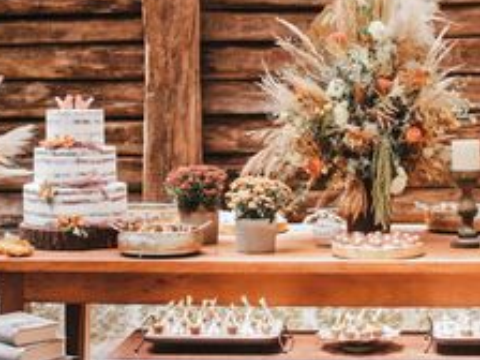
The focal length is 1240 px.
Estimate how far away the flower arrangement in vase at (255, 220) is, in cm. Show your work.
Opposite edges: (259, 175), (259, 254)
Physical span ~ 32.8 cm
Span in pixels = 254 - 175 = 79 px
Depth = focal length * physical span / span in pixels = 1240 * 32.8 / 79 = 514.8 cm
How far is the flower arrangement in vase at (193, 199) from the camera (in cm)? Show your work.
Opposite edges: (204, 164), (204, 244)
Physical span ~ 34.1 cm
Span in pixels = 244 - 164 = 80 px
Depth = focal length * physical span / span in pixels = 1240 * 34.1 / 80 = 528.5 cm
